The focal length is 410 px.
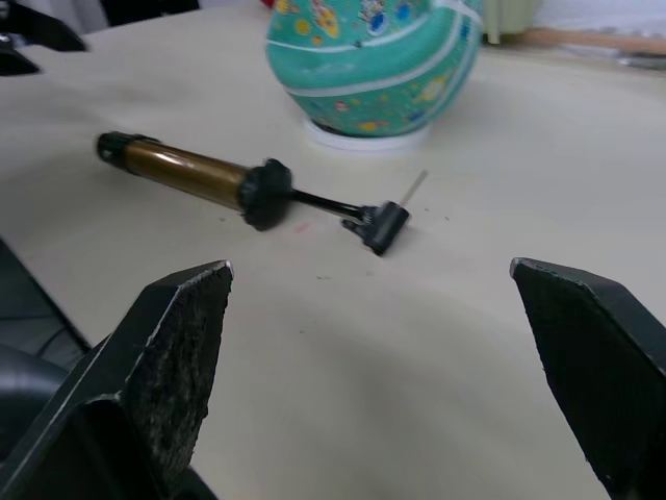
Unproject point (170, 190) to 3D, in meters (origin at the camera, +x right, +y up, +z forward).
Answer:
(-0.126, 0.044, 0.316)

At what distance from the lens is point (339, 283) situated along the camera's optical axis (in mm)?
228

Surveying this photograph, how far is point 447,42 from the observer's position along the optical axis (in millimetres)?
265

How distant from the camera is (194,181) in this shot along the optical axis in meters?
0.289

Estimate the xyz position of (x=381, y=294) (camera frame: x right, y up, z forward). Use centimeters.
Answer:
(2.7, -2.5, 21.9)

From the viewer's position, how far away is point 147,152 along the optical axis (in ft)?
1.030

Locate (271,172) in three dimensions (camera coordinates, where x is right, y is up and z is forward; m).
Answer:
(-0.039, 0.048, 0.262)

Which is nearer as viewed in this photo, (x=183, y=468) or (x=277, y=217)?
(x=183, y=468)

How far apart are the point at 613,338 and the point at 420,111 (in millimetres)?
265

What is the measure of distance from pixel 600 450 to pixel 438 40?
10.11 inches

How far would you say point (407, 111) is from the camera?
29.9cm

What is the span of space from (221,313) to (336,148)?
0.275m

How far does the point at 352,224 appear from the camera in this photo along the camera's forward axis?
0.855ft

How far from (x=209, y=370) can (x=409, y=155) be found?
10.99 inches

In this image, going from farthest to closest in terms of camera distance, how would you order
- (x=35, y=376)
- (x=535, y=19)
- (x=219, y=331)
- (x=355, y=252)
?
(x=535, y=19) > (x=35, y=376) > (x=355, y=252) > (x=219, y=331)

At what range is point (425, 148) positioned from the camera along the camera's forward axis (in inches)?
13.32

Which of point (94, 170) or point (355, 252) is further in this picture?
point (94, 170)

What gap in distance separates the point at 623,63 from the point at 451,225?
0.391 meters

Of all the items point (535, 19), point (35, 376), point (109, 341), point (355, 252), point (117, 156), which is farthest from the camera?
point (535, 19)

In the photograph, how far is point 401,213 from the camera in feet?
0.790

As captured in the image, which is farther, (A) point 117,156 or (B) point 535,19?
(B) point 535,19

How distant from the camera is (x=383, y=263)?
0.237 metres
